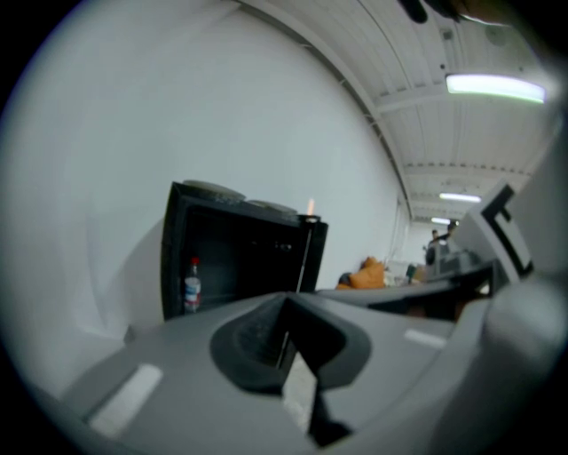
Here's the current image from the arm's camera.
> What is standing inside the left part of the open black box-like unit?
It is a small clear bottle with a red cap.
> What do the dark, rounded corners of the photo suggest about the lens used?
A wide-angle fisheye lens
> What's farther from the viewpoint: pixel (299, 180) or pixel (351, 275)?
It would be pixel (351, 275).
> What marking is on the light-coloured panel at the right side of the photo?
It has a black angular, bracket-like marking.
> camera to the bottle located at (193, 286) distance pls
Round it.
It's roughly 0.44 m from the lens.
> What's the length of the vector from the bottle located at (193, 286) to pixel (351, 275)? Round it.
That's roughly 1.37 m.
